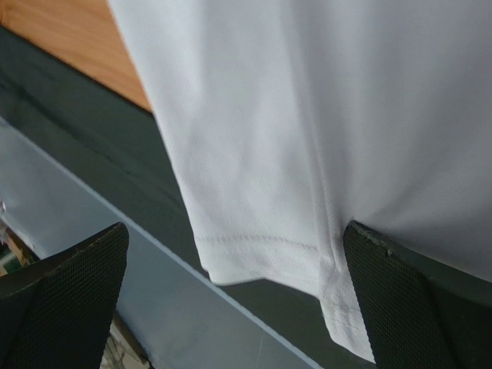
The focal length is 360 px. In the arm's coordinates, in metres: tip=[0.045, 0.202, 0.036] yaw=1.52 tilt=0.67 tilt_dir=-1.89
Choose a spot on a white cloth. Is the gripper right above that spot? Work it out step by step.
White cloth: at (380, 101)
Where the gripper would land: (267, 193)
Error right in the image ~ 0.036 m
Error up in the image ~ 0.055 m
Image right, in the arm's axes = (cos(yaw), sin(yaw)) = (cos(1.52), sin(1.52)) = (0.051, 0.999)
Image up, in the arm's axes = (-sin(yaw), cos(yaw)) = (-0.999, 0.051)
Move = error right * image right + error up * image up = 0.036 * (0.051, 0.999) + 0.055 * (-0.999, 0.051) = (-0.053, 0.039) m
Goal = tip + move = (0.045, 0.202) + (-0.053, 0.039) = (-0.008, 0.241) m
Length of the move = sqrt((-0.053)**2 + 0.039**2) = 0.066 m
Lined up (within 0.02 m)? 0.066 >= 0.02, so no
